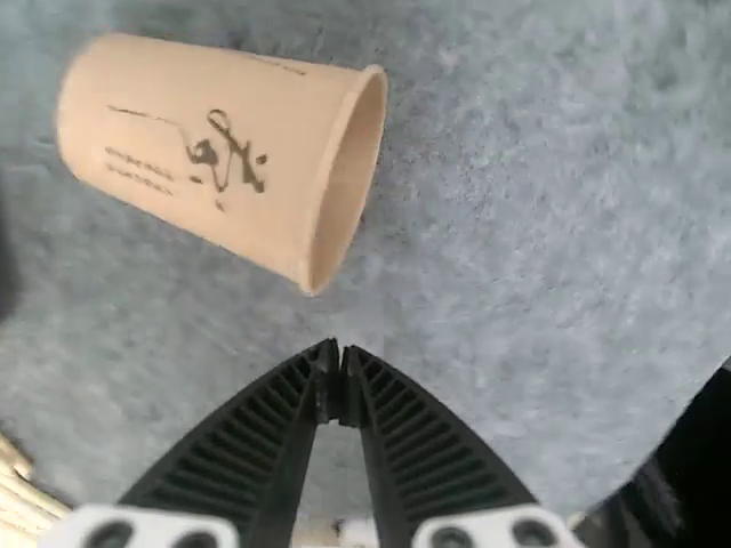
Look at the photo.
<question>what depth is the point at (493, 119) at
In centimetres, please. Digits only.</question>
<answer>19.8</answer>
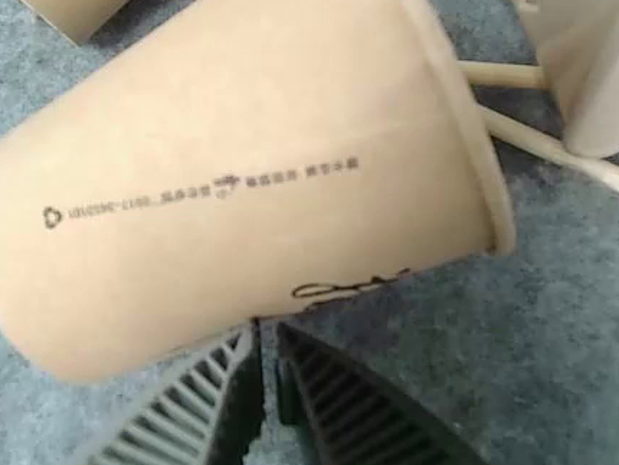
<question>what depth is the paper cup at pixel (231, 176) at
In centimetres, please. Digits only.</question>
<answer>10.0</answer>
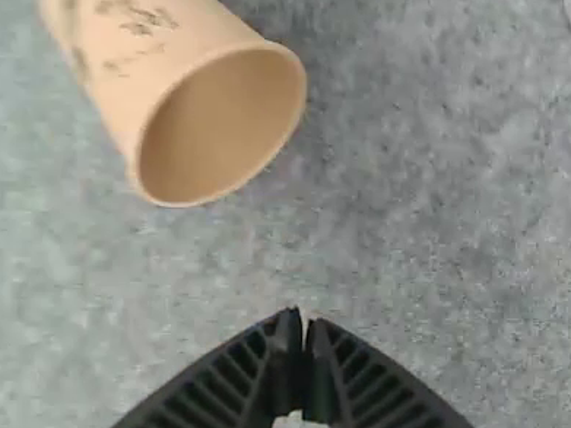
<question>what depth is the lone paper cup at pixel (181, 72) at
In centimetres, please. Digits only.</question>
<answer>20.9</answer>
